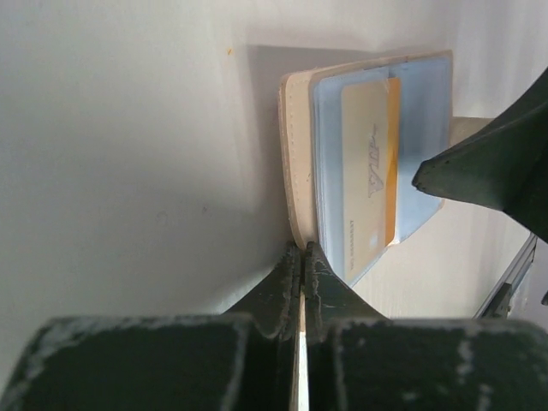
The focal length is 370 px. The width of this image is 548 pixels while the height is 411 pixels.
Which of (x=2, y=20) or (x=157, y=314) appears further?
(x=157, y=314)

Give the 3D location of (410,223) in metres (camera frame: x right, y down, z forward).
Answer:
(0.079, 0.011, 0.205)

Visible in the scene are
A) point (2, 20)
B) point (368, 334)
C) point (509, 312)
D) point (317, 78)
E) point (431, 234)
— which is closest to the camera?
point (368, 334)

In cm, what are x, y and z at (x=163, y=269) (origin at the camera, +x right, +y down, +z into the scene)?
(-3.3, 1.9, 11.5)

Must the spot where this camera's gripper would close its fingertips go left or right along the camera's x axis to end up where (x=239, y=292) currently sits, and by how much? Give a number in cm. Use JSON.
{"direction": "left", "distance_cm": 2.5}

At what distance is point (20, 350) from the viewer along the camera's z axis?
92 millimetres

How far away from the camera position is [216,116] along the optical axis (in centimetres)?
11.8

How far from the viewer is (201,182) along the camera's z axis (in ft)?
0.388

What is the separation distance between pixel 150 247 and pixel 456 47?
0.234 metres

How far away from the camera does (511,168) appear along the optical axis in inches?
7.49

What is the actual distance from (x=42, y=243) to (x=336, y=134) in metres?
0.097

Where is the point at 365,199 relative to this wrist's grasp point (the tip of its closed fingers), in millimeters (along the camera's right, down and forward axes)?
(28, -21, 12)

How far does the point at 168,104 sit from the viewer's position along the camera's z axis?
0.347 feet

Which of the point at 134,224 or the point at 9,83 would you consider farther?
the point at 134,224

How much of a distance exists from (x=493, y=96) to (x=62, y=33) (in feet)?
1.096

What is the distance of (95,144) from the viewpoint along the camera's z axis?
0.312 ft

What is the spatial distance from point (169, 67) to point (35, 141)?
0.126 feet

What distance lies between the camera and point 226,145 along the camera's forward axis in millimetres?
122

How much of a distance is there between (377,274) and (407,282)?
49mm

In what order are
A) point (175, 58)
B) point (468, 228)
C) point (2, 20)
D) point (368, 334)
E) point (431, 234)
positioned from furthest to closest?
point (468, 228), point (431, 234), point (175, 58), point (2, 20), point (368, 334)

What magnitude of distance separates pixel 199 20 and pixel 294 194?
0.206 feet

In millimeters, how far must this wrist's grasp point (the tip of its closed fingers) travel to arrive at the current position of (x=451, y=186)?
91

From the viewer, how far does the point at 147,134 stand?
10.3 cm

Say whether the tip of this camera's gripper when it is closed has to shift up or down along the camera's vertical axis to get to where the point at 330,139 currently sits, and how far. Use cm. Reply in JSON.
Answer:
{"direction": "up", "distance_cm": 4.3}

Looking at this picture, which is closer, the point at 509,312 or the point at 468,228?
the point at 468,228

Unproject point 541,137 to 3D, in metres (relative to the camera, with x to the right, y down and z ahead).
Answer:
(0.144, -0.037, 0.185)

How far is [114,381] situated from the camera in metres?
0.032
